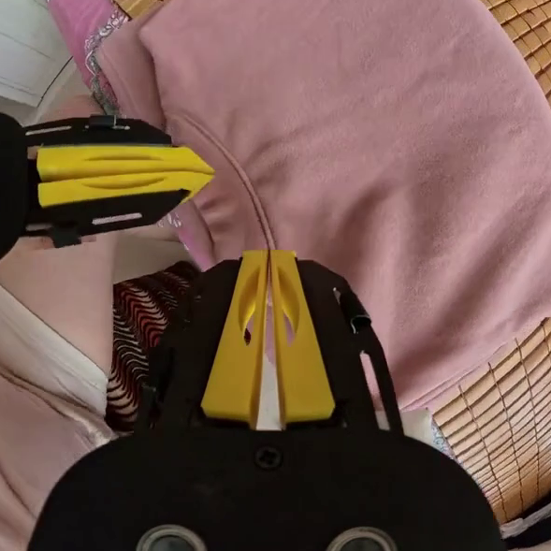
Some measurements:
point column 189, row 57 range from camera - 0.185 metres.
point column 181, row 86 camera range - 0.197 metres.
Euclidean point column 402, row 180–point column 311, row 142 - 0.081 metres.
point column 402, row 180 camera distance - 0.190 metres.
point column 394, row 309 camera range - 0.216 metres.
